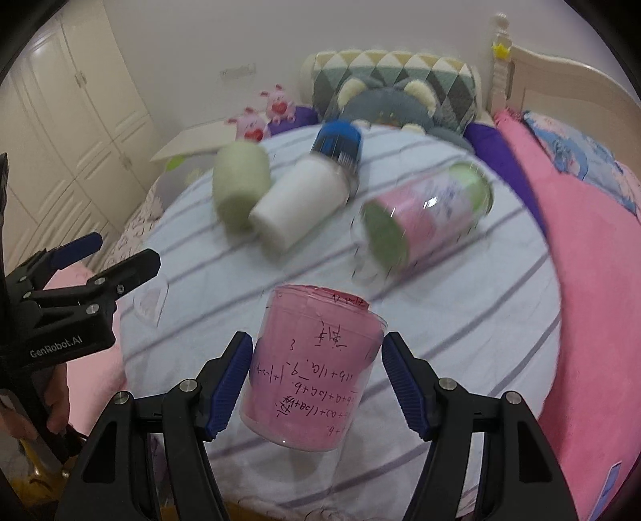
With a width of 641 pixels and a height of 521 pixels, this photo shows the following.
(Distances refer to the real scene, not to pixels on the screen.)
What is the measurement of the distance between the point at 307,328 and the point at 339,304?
1.5cm

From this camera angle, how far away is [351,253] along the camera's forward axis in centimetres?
24.0

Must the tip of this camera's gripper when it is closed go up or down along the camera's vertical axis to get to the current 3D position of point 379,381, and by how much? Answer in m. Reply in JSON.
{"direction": "down", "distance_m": 0.044}

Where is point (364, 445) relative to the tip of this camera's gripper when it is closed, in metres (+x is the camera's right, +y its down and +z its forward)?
(0.034, 0.085, 0.014)

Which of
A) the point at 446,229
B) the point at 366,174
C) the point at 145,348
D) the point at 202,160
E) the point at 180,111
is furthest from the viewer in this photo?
the point at 180,111

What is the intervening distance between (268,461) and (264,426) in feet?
0.31

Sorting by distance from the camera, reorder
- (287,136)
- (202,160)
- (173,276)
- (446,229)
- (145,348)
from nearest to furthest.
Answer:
(446,229), (145,348), (173,276), (287,136), (202,160)

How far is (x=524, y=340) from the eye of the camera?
154 mm

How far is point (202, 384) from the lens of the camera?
72 mm

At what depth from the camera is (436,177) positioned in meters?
0.19

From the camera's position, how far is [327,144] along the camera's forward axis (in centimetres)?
25.6

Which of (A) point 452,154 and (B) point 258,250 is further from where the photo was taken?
(A) point 452,154

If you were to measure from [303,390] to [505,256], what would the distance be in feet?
0.79

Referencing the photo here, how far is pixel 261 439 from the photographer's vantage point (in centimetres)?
15.7

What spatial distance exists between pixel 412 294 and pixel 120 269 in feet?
0.71

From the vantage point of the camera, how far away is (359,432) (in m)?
0.15

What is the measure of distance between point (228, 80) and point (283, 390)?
5.115 ft

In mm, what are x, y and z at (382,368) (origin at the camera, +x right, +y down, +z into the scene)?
(51, 71, 174)

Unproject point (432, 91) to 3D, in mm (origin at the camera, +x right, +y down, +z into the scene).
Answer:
(419, -656, 630)

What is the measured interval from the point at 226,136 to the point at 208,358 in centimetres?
124.7

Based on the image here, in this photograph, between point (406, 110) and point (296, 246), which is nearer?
point (296, 246)

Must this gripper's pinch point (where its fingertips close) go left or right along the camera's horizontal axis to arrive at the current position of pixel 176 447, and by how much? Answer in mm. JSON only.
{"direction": "left", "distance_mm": 37}

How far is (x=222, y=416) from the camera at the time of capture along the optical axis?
0.229 ft

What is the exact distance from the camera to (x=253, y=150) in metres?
0.28

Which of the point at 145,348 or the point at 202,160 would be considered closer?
the point at 145,348

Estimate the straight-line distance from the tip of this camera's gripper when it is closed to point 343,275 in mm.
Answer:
108

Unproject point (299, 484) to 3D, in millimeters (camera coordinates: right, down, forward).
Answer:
(-12, 154, 132)
